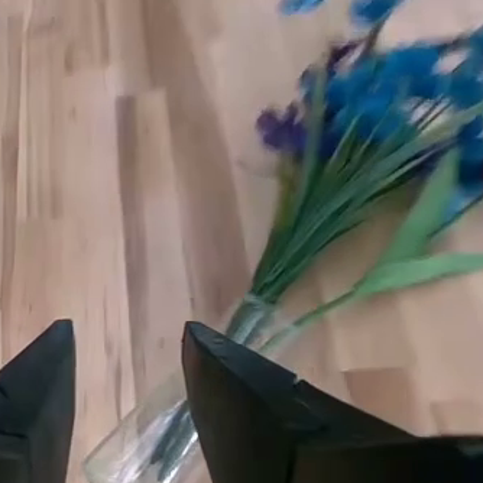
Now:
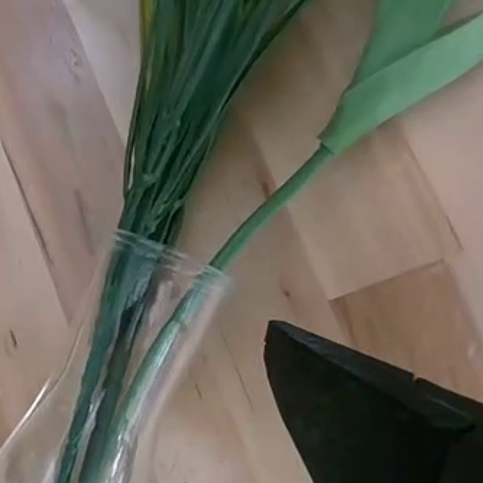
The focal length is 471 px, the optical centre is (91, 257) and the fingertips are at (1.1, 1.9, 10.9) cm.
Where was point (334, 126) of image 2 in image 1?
[362, 283]
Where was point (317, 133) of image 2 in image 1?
[352, 284]
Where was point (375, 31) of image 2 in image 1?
[388, 247]
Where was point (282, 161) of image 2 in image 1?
[331, 294]
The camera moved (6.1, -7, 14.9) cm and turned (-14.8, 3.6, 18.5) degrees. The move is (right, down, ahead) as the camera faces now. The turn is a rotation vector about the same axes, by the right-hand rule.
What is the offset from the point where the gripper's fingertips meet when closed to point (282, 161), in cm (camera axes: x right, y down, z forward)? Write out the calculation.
Match in image 1: (331, 294)
Lens distortion: small
Without the rotation = (331, 294) rotated by (14.8, -3.6, -18.5) degrees = (282, 100)
Shift in y = 100 - 161 = -61 px
Pixels from centre = 100 - 257 = -157 px
Depth = (focal length × move down - pixels from centre × move ahead) / shift = (471 × (-7) - (-157) × 14.9) / (-61) = (-3297 - (-2339.3)) / (-61) = -957.7 / (-61) = 15.7 cm
Right of the camera = (x - centre x) × depth / focal length = (282 - 91) × 15.7 / 471 = 6.4 cm
Down from the camera = (y - centre y) × depth / focal length = (161 - 257) × 15.7 / 471 = -3.2 cm
From the fingertips = (right, down, depth) - fingertips = (6.4, -3.2, 15.7) - (1.1, 1.9, 10.9) = (5.3, -5.1, 4.8) cm
Between the fingers? no
